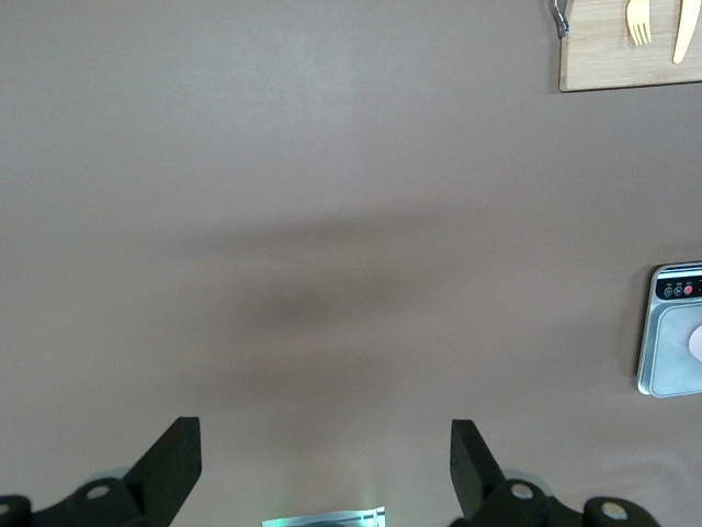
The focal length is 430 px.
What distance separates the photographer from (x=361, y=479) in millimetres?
656

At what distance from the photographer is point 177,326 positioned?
1.824 feet

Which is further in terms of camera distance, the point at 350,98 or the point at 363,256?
the point at 363,256

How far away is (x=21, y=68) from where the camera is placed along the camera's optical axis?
0.456 m

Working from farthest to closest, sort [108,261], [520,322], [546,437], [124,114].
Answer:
[546,437], [520,322], [108,261], [124,114]

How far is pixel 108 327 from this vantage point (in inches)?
21.58

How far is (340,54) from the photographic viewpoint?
48.0 centimetres

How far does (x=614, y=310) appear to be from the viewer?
608 mm

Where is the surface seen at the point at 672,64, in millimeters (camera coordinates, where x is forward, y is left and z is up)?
(509, -384, 246)

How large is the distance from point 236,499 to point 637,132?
2.504ft

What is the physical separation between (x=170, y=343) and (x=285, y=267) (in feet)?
0.611

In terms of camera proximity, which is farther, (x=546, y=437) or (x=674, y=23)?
(x=546, y=437)

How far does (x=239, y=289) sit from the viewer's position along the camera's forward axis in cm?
54.9

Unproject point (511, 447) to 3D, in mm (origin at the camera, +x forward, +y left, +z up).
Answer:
(663, -247, -281)

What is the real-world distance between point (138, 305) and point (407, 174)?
0.381 m

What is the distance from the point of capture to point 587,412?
0.656 metres

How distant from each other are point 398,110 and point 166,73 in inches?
10.47

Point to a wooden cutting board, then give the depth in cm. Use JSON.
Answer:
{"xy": [614, 66], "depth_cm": 50.5}
